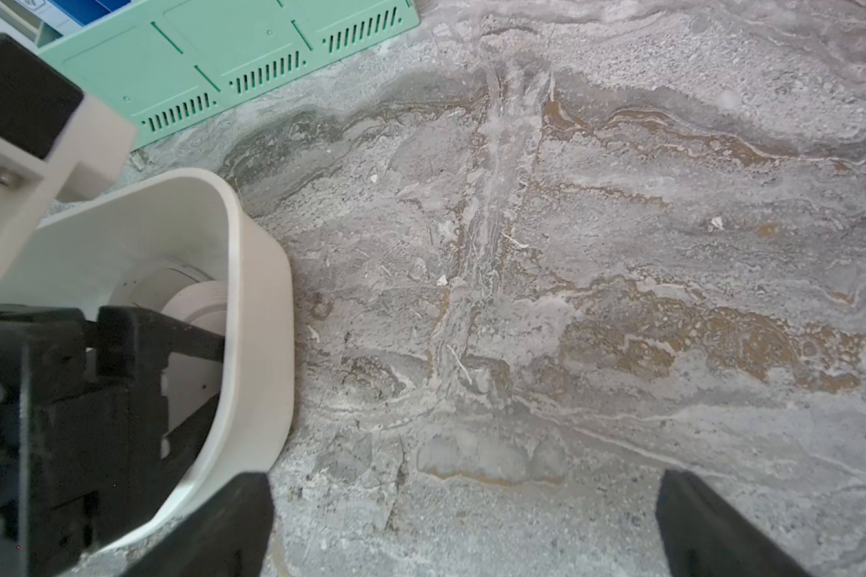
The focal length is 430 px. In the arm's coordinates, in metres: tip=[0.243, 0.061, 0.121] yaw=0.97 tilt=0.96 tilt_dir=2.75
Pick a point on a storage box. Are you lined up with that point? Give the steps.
Storage box: at (296, 1)
Going straight down, the gripper lands at: (541, 487)
Gap right in the picture ≈ -0.139 m
Gap up in the picture ≈ 0.273 m
Picture right, in the arm's axes = (cos(yaw), sin(yaw)) = (cos(0.97), sin(0.97)) = (0.565, 0.825)
Picture up, in the arm's axes = (-sin(yaw), cos(yaw)) = (-0.825, 0.565)
Move = gap right × picture right + gap up × picture up = -0.139 × (0.565, 0.825) + 0.273 × (-0.825, 0.565) = (-0.304, 0.040) m
Goal = tip + move = (0.243, 0.061) + (-0.304, 0.040) = (-0.061, 0.101) m
Distance to move = √((-0.304)² + 0.040²) = 0.307 m
Lined up (within 0.02 m)? 0.307 ≥ 0.02, so no
